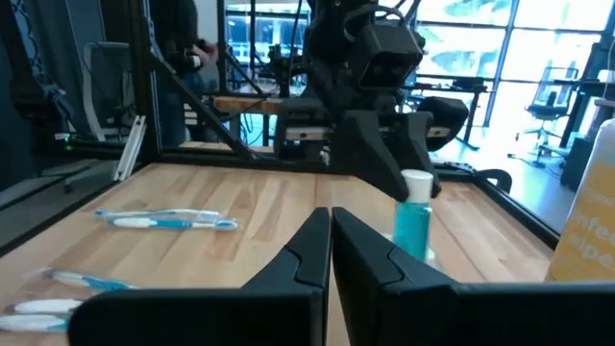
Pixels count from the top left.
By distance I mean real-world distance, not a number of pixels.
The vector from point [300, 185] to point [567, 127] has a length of 421.5 centimeters.
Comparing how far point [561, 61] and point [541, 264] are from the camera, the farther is point [561, 61].
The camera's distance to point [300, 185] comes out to 62.9 centimeters.
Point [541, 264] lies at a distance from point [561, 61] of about 512.3 centimeters.
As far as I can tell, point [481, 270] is 39.8 centimeters from the camera.
